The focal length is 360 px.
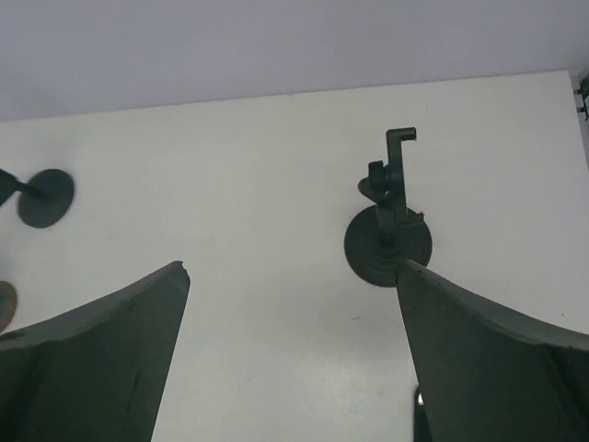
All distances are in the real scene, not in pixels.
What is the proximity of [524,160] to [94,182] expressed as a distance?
68.5 cm

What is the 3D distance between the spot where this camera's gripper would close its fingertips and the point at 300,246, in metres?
0.359

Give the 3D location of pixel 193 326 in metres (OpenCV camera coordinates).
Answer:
(-0.144, 0.142, 0.505)

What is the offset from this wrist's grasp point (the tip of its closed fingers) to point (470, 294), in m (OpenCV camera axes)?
(0.052, 0.002, -0.046)

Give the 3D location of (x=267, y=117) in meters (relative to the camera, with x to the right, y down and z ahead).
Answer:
(-0.047, -0.180, 0.596)

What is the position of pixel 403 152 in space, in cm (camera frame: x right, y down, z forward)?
(15.6, -10.7, 51.9)

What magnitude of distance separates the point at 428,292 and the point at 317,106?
513 millimetres

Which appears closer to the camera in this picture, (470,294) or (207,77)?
(470,294)

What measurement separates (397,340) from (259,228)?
24.2 cm

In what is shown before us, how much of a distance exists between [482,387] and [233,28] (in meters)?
0.509

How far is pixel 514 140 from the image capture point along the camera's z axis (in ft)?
1.600

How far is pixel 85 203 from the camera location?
62.7cm

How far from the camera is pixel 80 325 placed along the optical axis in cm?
8.2

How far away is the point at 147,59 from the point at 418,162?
43.2 centimetres

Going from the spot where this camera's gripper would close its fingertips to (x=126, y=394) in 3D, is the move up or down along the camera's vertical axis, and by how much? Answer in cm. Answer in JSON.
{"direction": "down", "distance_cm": 2.8}

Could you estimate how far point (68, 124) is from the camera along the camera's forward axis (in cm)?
70.4

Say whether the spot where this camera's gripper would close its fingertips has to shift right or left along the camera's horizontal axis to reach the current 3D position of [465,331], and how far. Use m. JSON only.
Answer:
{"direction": "right", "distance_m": 0.044}

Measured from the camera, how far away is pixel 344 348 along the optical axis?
0.449 meters

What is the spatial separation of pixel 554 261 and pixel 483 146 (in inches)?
6.87

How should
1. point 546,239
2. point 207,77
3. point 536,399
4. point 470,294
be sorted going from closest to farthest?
point 536,399 → point 470,294 → point 546,239 → point 207,77

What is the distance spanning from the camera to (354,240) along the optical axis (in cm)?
47.7

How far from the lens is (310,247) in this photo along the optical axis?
19.84 inches

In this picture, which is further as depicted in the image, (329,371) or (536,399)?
(329,371)

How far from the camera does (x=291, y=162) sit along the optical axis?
55.7 cm

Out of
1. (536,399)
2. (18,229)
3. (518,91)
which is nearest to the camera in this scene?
(536,399)

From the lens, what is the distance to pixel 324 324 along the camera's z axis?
0.465 metres

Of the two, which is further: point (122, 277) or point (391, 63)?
point (122, 277)
